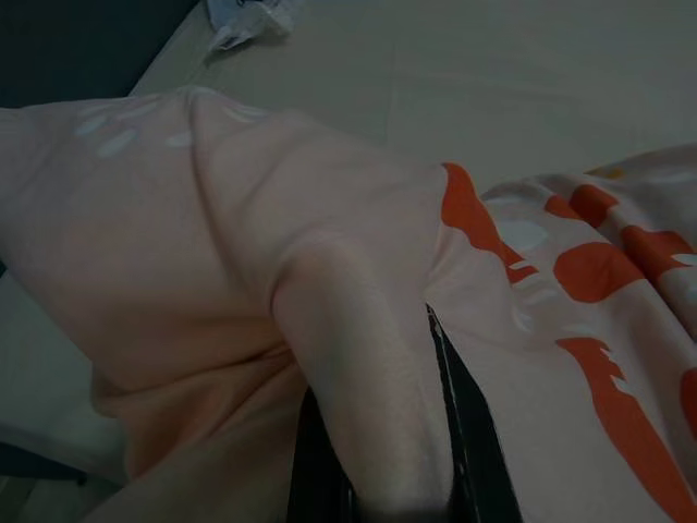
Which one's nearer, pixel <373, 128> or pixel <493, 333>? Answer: pixel <493, 333>
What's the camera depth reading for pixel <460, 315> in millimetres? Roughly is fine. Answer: approximately 114 millimetres
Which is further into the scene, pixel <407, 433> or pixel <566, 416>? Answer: pixel <566, 416>
